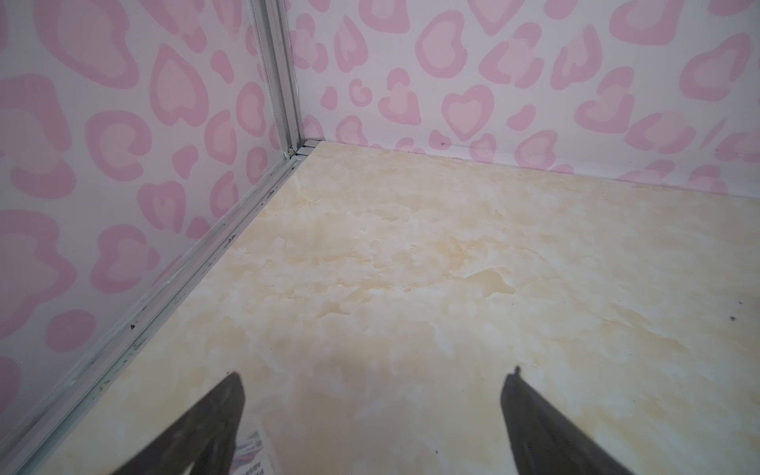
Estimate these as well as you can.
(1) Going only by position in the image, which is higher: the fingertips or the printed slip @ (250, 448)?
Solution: The fingertips
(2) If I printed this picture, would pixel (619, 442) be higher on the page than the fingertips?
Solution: No
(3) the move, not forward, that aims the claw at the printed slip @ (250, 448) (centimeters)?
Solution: Left by 6.7 centimeters, down by 8.1 centimeters
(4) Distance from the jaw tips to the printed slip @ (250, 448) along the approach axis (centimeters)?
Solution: 2.4 centimeters
